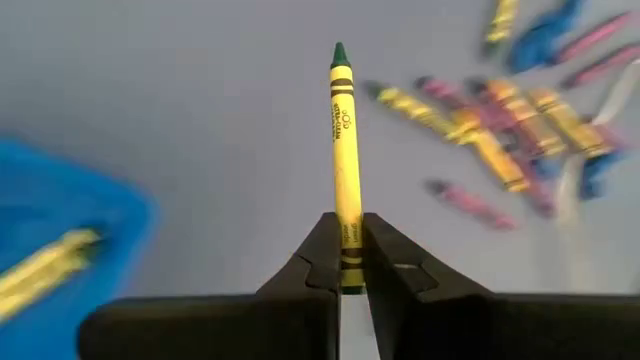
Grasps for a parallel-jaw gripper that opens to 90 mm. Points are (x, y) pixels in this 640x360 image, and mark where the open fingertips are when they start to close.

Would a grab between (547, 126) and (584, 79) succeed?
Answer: No

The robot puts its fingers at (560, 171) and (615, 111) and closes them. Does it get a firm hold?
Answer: Yes

